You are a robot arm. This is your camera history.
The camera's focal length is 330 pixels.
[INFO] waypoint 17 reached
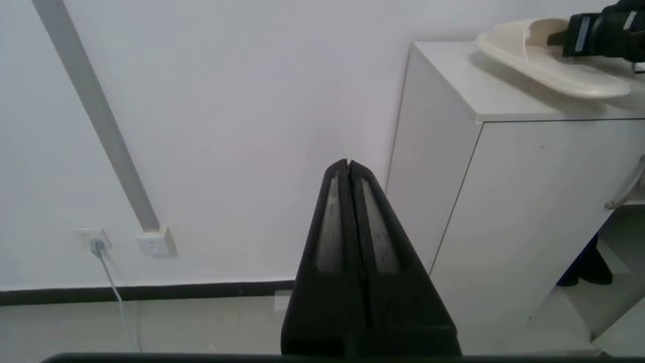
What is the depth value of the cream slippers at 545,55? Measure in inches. about 15.6 inches
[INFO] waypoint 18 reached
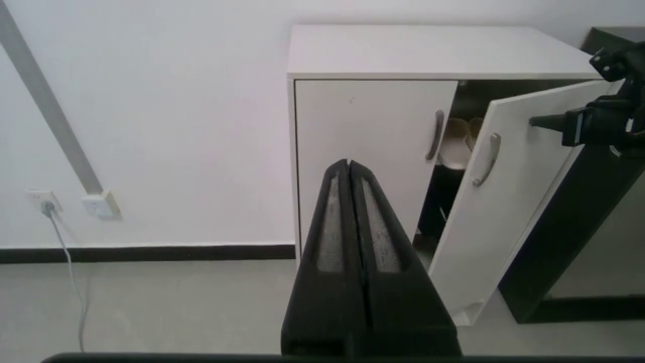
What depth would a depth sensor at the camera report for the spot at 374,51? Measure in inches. about 21.4 inches
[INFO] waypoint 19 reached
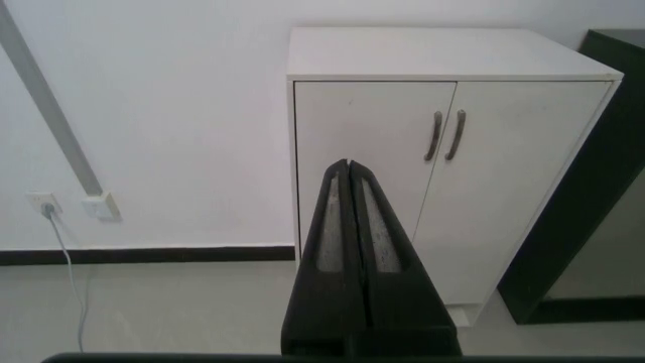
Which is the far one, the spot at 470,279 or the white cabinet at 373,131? the spot at 470,279
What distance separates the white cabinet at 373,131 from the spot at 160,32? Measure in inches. about 19.8 inches
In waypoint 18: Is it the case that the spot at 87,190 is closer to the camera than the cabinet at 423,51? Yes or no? no
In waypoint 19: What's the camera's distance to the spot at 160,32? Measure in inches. about 27.0 inches
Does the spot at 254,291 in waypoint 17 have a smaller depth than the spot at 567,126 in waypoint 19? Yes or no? no
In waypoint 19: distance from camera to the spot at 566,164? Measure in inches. about 24.0 inches
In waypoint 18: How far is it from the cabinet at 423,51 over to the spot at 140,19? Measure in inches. about 22.2 inches
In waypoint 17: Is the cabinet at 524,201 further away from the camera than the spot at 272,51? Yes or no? no
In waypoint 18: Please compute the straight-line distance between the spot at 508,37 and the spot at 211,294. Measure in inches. about 41.3 inches
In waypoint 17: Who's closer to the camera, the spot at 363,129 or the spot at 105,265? the spot at 363,129
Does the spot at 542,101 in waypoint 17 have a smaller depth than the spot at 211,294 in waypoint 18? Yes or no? yes
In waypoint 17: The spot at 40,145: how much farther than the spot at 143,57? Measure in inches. about 4.0 inches
